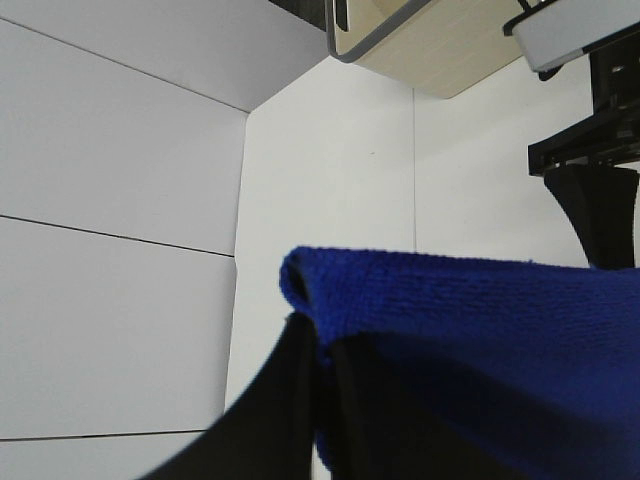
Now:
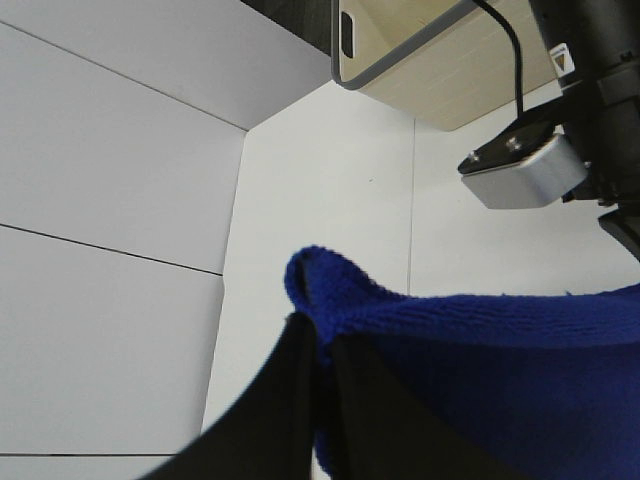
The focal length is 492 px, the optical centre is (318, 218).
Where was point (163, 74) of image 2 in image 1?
[161, 61]
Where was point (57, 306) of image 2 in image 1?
[75, 294]
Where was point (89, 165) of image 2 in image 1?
[96, 155]
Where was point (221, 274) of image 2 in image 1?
[233, 256]
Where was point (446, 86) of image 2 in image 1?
[441, 53]
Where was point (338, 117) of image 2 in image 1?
[337, 93]
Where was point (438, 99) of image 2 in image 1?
[434, 67]
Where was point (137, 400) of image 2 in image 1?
[159, 380]
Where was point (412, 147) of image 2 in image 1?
[412, 117]
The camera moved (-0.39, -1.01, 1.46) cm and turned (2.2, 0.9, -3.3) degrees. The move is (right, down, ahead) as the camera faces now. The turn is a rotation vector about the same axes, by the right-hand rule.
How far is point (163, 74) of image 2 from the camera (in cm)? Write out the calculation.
Same point in image 1: (161, 61)
Lens distortion: small
Without the rotation = (161, 61) rotated by (-2.2, -0.9, 3.3) degrees = (163, 72)
Disparity in y = 72 - 74 = -2 px, too small to triangulate
Estimated depth ≈ 113.0 cm
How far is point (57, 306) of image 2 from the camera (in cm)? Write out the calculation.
Same point in image 1: (75, 294)
Lens distortion: small
Without the rotation = (75, 294) rotated by (-2.2, -0.9, 3.3) degrees = (59, 300)
Disparity in y = 300 - 306 = -6 px, too small to triangulate
Estimated depth ≈ 92.1 cm
